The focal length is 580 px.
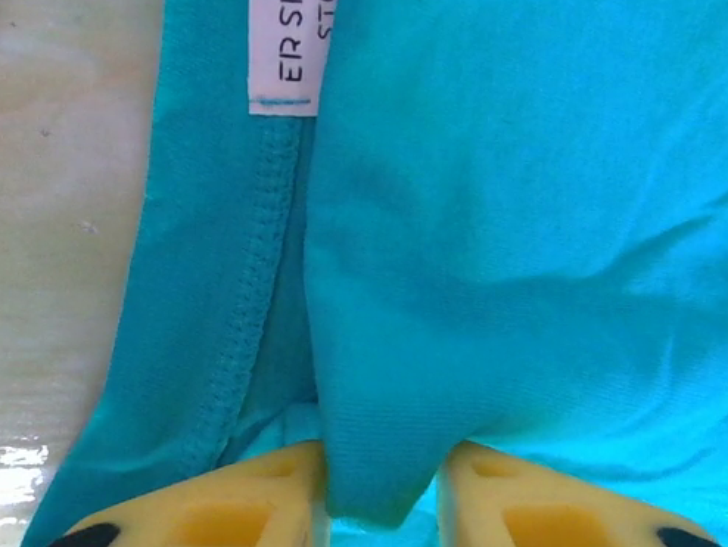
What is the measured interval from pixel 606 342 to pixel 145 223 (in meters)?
0.086

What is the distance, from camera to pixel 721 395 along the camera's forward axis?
0.120 m

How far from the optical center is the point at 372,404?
3.48 inches

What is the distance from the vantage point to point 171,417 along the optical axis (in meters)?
0.097

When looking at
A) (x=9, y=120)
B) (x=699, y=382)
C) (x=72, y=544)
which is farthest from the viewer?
(x=699, y=382)

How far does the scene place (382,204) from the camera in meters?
0.095

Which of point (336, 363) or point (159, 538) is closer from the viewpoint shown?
point (159, 538)

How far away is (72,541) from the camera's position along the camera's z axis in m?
0.063

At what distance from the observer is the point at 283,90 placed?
91 mm

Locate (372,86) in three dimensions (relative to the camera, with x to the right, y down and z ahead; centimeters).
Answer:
(0.1, -3.0, 9.1)

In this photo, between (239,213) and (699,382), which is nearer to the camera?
(239,213)

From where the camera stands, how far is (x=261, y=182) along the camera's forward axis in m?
0.094

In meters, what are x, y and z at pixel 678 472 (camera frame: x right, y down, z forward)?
(0.069, 0.043, 0.125)

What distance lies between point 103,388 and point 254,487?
3.7 centimetres

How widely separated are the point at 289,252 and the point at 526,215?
42 millimetres

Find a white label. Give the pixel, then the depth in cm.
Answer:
(301, 2), 8.8 cm

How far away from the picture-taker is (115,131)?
0.088 meters

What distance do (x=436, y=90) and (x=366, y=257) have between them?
0.097 ft
